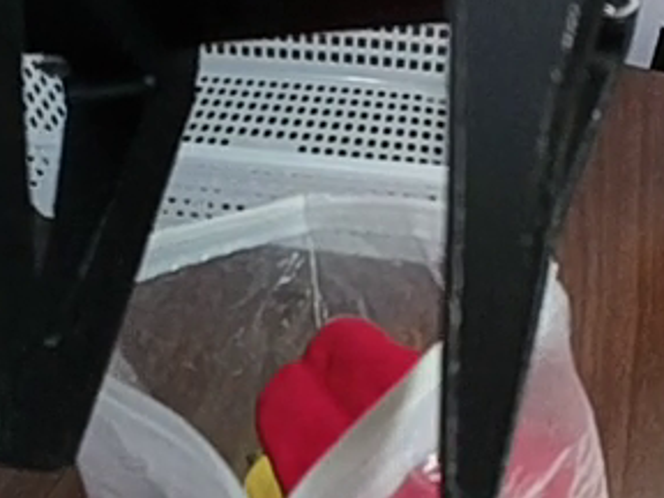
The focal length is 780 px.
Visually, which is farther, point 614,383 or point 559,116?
point 614,383

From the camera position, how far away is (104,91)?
0.372ft

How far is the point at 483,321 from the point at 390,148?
19.29 inches

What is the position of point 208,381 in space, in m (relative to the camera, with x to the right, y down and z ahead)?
(-0.062, 0.067, 0.384)

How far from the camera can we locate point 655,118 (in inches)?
23.27

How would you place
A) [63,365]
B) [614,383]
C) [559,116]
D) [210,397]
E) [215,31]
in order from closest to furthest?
1. [559,116]
2. [63,365]
3. [215,31]
4. [210,397]
5. [614,383]

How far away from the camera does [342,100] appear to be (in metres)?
0.59

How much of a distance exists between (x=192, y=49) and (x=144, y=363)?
0.994ft

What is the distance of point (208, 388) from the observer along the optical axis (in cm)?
38.0

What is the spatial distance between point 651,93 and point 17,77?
634mm

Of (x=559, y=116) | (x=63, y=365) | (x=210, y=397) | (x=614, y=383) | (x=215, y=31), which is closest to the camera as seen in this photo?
(x=559, y=116)

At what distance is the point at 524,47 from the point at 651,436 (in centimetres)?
38.6

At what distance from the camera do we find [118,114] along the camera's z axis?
0.11 m

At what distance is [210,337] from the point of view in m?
0.40

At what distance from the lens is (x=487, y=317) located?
6.2 centimetres

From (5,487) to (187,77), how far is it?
1.042 ft

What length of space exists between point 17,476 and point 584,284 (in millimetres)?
347

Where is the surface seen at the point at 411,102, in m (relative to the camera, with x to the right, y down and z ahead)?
(0.061, -0.111, 0.585)

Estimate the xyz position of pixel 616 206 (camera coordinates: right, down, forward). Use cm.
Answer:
(19.9, -2.9, 51.9)

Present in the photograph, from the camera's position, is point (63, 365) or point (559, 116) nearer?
point (559, 116)

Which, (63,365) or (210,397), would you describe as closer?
(63,365)

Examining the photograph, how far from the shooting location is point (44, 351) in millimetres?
84

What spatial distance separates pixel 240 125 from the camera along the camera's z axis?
565 mm
